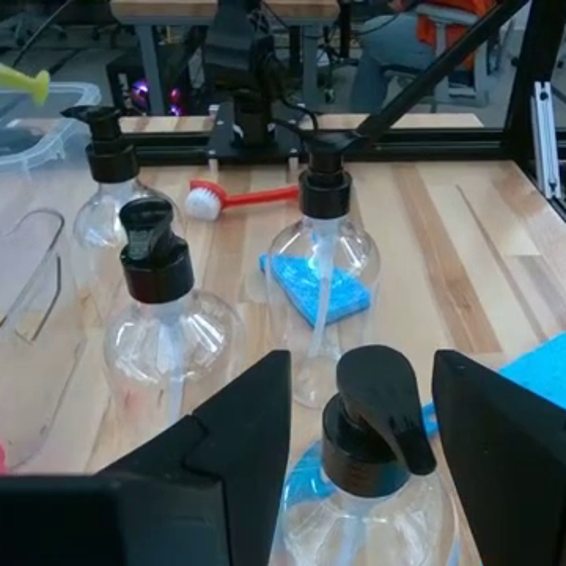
Input: The blue sponge @ column 562, row 370: how far in front of the fingers, along the direction the hand points?
Output: 0.237 metres
Input: For alignment with the blue sponge @ column 562, row 370, what lateral step should the arm take?
Output: right by 0.169 metres
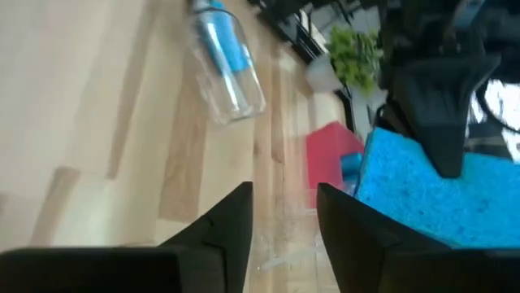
Input: The bright-blue sponge @ column 463, row 208: how far in front of the fingers, along the direction the hand points?
Output: 0.034 metres
Input: For alignment with the bright-blue sponge @ column 463, row 208, what lateral step should the arm take?
Output: right by 0.107 metres
